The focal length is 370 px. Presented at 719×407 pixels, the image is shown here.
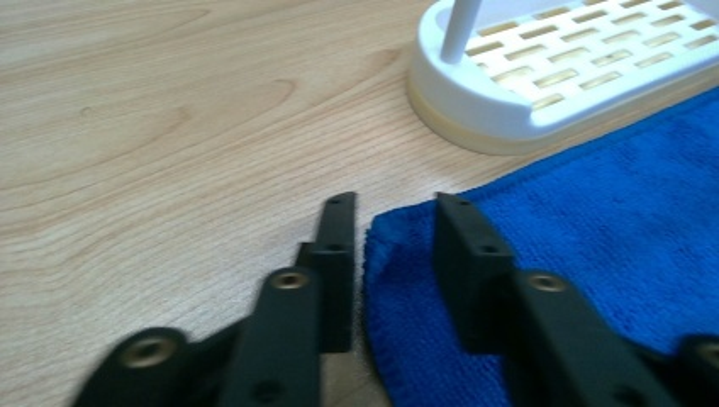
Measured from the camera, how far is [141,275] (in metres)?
0.10

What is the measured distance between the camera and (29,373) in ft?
0.30

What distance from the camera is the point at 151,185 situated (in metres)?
0.12

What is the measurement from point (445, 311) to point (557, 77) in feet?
0.34

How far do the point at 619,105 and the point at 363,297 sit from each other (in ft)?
0.43

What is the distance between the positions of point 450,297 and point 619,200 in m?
0.08

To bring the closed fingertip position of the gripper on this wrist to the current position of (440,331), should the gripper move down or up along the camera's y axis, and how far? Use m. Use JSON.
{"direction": "down", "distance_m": 0.022}

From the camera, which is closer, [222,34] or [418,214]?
[418,214]

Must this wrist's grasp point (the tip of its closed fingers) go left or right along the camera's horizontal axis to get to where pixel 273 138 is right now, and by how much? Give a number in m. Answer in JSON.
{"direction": "left", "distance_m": 0.041}

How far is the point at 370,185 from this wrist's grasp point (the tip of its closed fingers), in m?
0.02

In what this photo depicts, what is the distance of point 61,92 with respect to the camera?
0.14 meters

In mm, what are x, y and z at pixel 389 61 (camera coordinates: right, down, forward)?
(13, -62, 162)

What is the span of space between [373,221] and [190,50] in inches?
4.77

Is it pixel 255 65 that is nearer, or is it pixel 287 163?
pixel 287 163

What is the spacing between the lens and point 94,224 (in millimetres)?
112

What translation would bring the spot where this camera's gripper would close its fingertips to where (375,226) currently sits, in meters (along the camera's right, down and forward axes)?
(-0.005, -0.002, -0.017)

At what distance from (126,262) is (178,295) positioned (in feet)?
0.07

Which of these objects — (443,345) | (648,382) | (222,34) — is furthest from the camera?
(222,34)

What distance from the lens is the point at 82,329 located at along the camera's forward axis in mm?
97

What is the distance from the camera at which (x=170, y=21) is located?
168mm

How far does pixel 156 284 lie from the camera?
0.342 ft

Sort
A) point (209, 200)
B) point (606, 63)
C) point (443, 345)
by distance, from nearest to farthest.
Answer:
point (443, 345) → point (209, 200) → point (606, 63)

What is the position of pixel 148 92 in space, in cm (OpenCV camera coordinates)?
(-8.3, -4.4, 14.3)

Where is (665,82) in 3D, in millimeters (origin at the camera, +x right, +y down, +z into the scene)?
(122, -49, 146)

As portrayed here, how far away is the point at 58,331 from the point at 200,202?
0.162 feet

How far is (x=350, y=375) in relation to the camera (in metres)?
0.09
